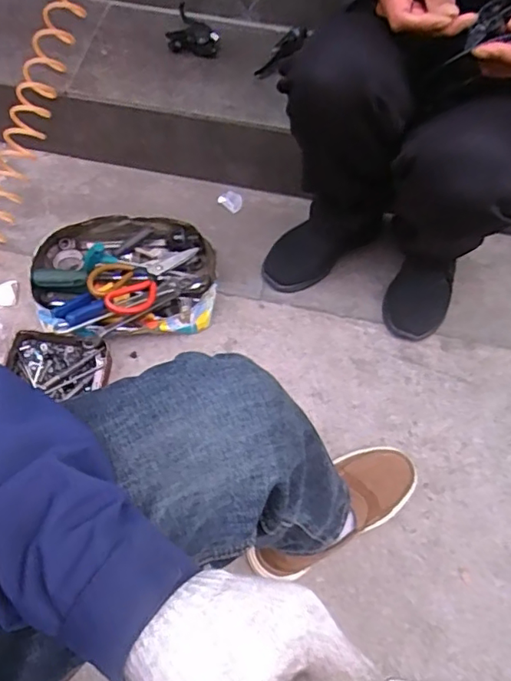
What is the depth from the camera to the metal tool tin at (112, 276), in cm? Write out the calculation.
Edge pixels: (30, 276), (216, 276)
Actual size across the line of sight: about 32.0 cm
Size in pixels = 216 - 30 = 186 px
Focal length: about 560 px
Depth = focal length * actual size / size in pixels = 560 * 32.0 / 186 = 96.3 cm
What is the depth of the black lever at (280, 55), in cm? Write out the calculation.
Edge pixels: (256, 77), (306, 28)
Actual size across the line of sight: about 12.7 cm
Size in pixels = sqrt((306 - 256)^2 + (77 - 28)^2) = 70 px
Depth = focal length * actual size / size in pixels = 560 * 12.7 / 70 = 101.6 cm
